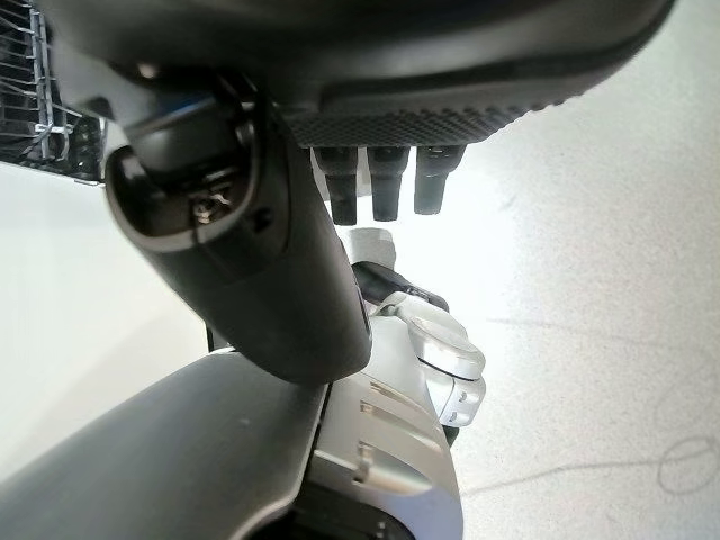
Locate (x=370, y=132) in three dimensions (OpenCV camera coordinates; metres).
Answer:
(0.003, -0.033, 0.076)

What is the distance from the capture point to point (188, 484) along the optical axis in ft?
0.244

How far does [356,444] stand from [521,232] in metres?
0.577

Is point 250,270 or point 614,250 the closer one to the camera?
point 250,270

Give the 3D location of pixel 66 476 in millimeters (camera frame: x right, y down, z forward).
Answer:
(-64, 43, 74)

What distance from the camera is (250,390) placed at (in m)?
0.107

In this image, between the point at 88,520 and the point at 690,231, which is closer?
the point at 88,520

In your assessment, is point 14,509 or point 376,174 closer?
point 14,509

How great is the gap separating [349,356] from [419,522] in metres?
0.049

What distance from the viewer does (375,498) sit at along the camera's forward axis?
0.089 metres

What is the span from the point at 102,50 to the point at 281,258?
3.4 cm

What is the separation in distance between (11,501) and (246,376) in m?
0.058

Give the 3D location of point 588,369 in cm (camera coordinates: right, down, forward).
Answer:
(39.1, 15.0, 57.9)

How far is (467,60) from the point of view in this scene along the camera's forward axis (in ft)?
0.150

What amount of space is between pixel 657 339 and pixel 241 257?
734 millimetres

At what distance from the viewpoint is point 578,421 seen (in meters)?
0.585

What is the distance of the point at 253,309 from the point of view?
6.1 centimetres

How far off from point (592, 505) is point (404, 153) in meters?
0.747

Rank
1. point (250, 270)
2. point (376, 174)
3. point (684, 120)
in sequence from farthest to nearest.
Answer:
point (684, 120)
point (376, 174)
point (250, 270)

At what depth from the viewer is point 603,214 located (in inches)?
22.26

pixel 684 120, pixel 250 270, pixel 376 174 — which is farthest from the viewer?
pixel 684 120

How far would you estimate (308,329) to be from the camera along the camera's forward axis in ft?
0.230

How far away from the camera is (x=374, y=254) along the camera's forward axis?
0.629 metres
